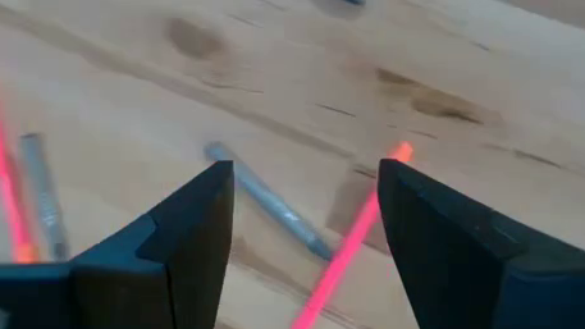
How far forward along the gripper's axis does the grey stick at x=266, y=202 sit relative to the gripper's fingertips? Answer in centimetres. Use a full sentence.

The axial distance from the jaws to the grey stick at x=266, y=202 is 9.4 cm.

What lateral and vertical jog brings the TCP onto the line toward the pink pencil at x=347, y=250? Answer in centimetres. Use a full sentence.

The sideways and vertical offset from the gripper's axis to the pink pencil at x=347, y=250 is 2.9 cm to the right and 9.0 cm down.

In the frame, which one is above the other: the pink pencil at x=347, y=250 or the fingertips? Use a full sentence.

The fingertips appear above the pink pencil at x=347, y=250 in the frame.

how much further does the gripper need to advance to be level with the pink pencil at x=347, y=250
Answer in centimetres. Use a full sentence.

Moving straight along its axis, the tool tip reaches the level of the pink pencil at x=347, y=250 after 8.0 cm.

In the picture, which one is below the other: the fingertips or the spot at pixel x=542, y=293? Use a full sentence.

The spot at pixel x=542, y=293 appears below the fingertips in the picture.

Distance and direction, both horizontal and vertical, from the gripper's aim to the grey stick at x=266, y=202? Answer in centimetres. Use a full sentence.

The in-plane displacement between the gripper axis and the grey stick at x=266, y=202 amounts to 1.4 cm to the left and 7.1 cm down.

